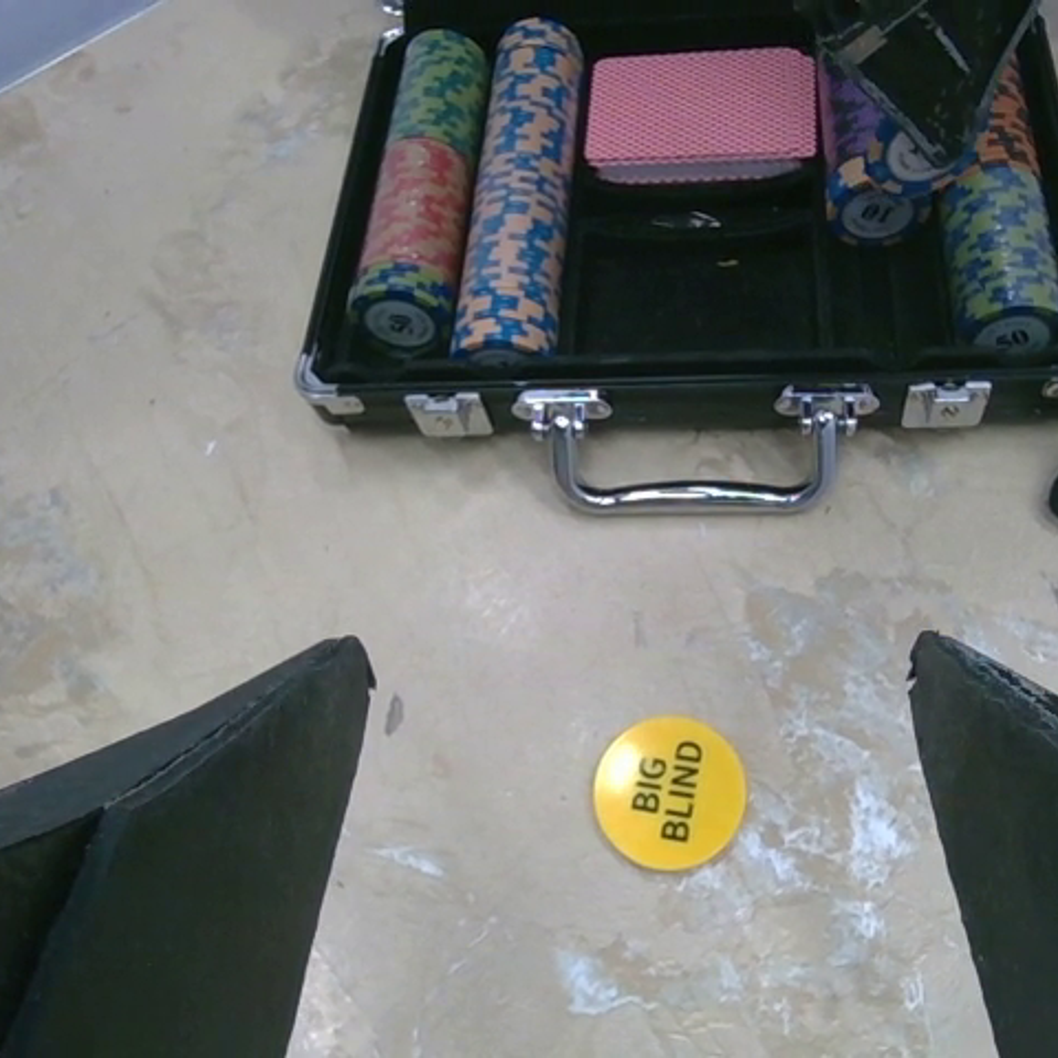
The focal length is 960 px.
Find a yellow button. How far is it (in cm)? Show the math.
Pixel: (673, 781)
Edge pixels: (594, 793), (746, 793)
Size in the image = 746 − 594 = 152 px
True size ≈ 5.0 cm
Depth = focal length × true size ÷ size in the image = 960 × 5.0 ÷ 152 = 31.6 cm
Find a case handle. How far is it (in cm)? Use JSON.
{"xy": [563, 408], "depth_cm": 34.4}
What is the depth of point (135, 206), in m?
0.462
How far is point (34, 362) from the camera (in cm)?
42.5
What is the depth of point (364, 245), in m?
0.379
